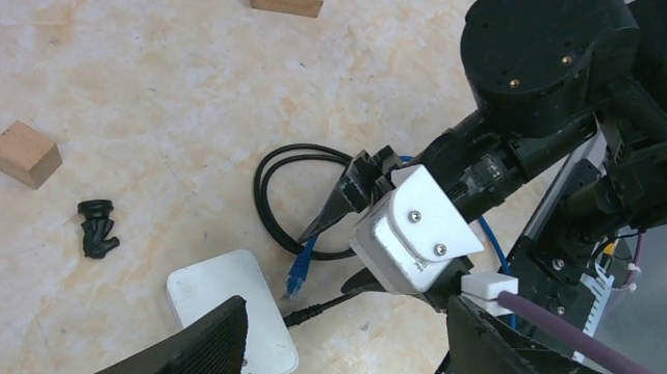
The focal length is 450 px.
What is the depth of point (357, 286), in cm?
34.8
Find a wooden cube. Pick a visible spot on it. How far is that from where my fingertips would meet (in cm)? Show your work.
Where the fingertips would meet: pixel (347, 308), depth: about 14.9 cm
Wooden cube: pixel (23, 151), depth: about 30.8 cm
Forward = object depth - fingertip depth = 30.8 - 14.9 = 15.9 cm
Right of the fingertips: about -22.4 cm
Down from the fingertips: about -8.7 cm
Distance = sqrt(forward^2 + right^2 + down^2) = sqrt(15.9^2 + (-22.4)^2 + (-8.7)^2) = 28.8 cm
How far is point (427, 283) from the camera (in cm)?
20.3
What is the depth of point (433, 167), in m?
0.269
